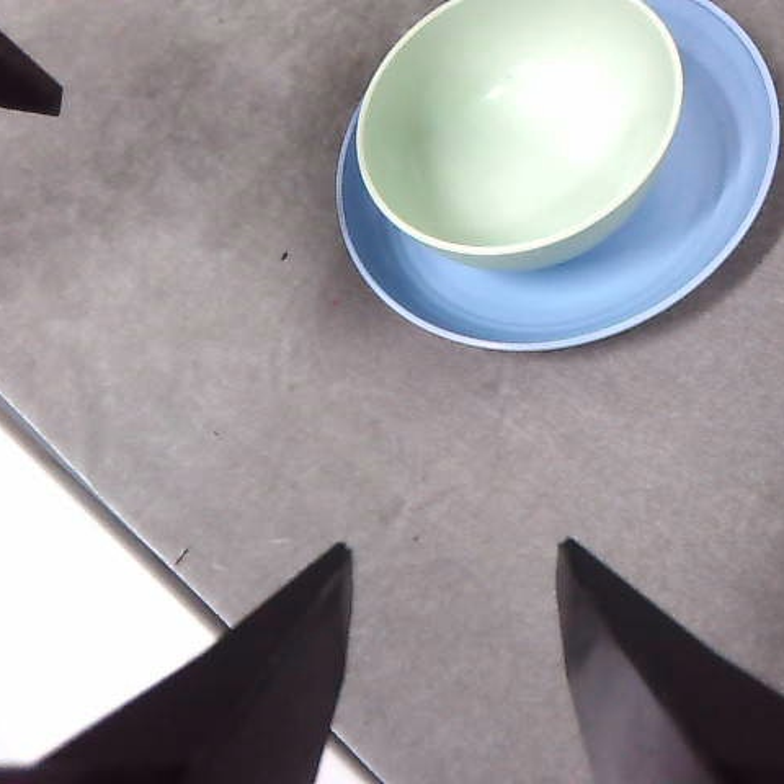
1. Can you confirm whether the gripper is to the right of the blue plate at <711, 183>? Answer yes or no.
No.
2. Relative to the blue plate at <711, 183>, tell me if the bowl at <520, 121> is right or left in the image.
Left.
